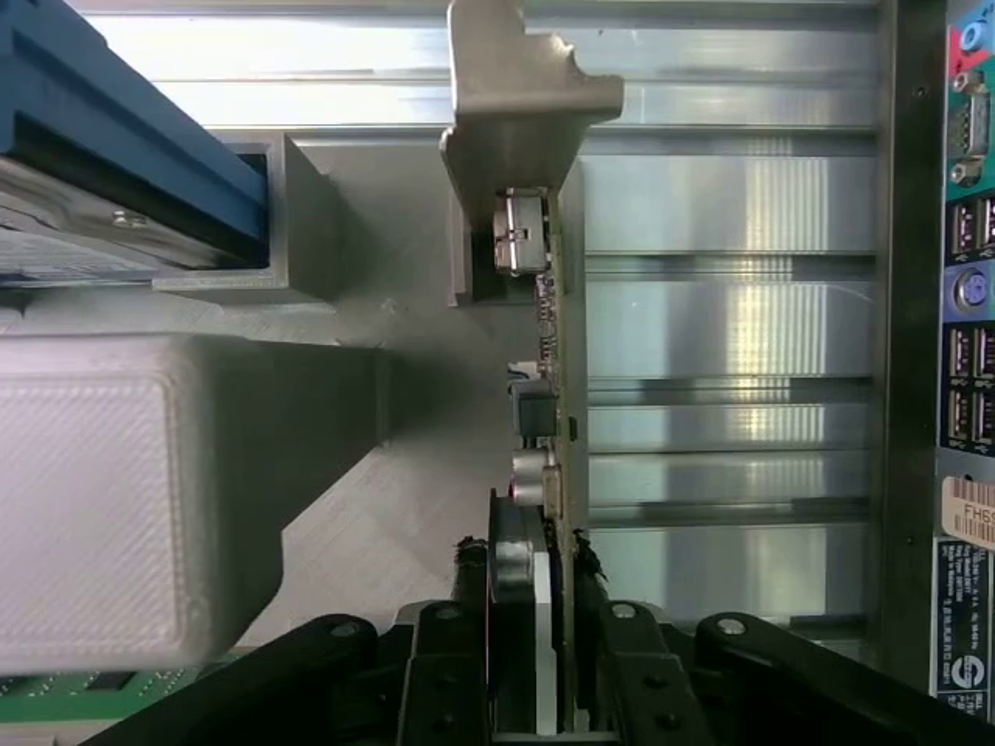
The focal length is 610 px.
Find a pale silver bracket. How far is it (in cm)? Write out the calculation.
Pixel: (526, 104)
Edge pixels: (455, 112), (599, 121)
Size in pixels = √((599 − 455)² + (121 − 112)²) = 144 px
Actual size ≈ 1.7 cm
Distance = focal length × actual size / size in pixels = 610 × 1.7 / 144 = 7.2 cm
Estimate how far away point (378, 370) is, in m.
0.19
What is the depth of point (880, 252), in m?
0.19
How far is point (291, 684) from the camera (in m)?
0.09
